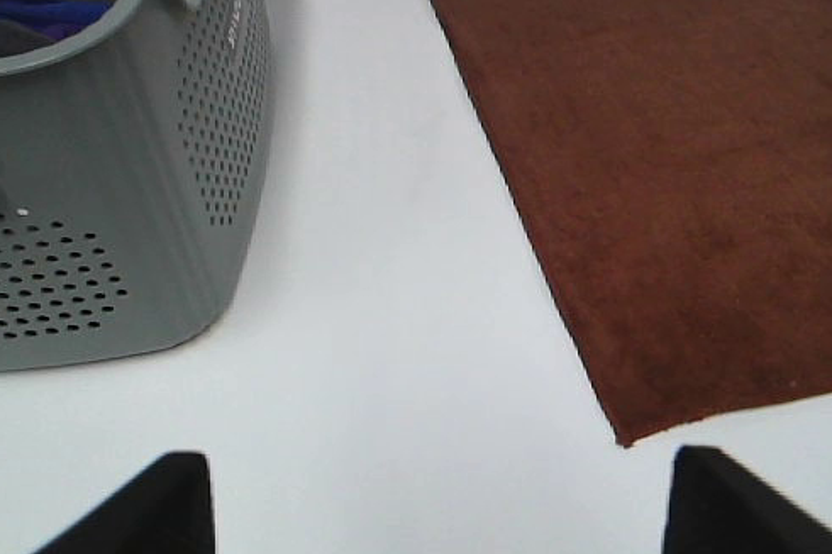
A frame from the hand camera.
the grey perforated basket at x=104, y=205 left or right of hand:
left
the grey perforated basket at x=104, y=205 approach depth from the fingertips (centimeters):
25
